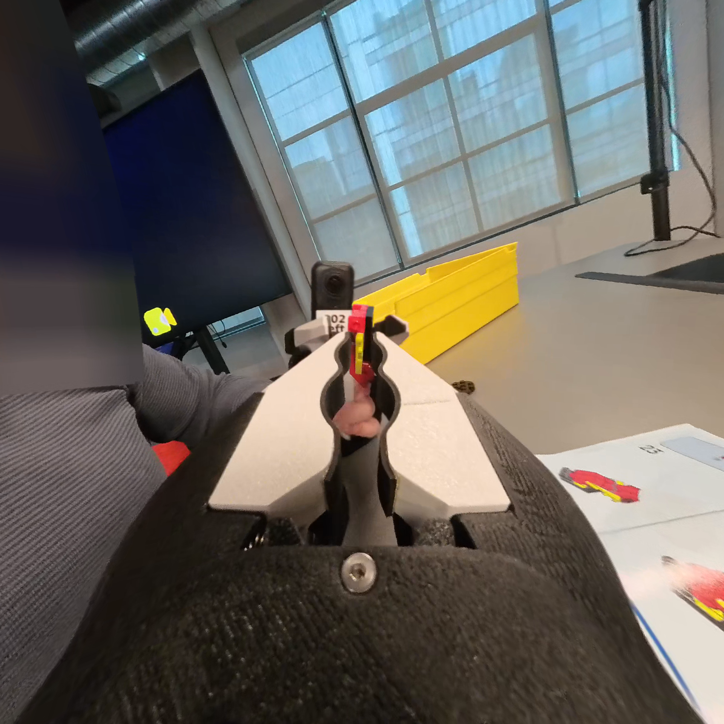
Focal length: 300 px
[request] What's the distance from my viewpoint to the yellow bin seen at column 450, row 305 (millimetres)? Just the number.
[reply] 437
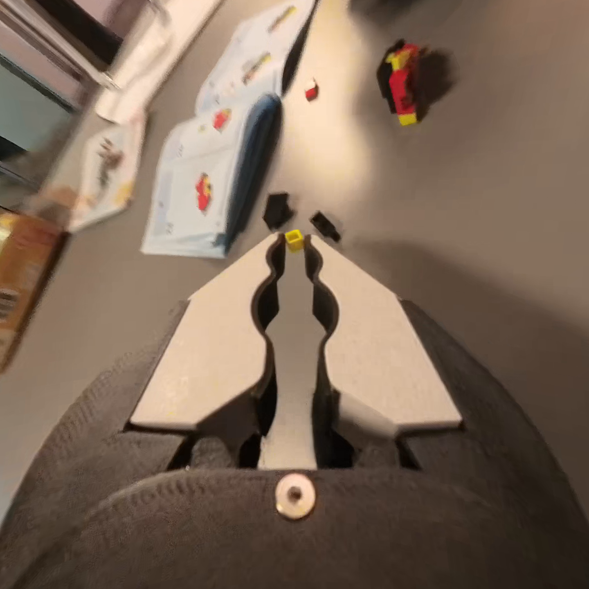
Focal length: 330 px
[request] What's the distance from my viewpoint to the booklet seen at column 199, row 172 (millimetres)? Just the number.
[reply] 242
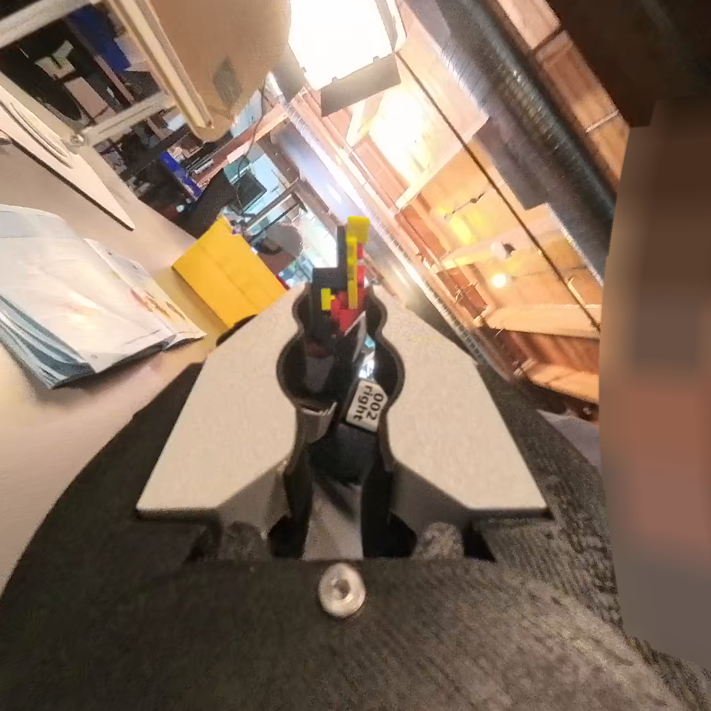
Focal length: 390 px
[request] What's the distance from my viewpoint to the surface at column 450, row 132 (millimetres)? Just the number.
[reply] 4206
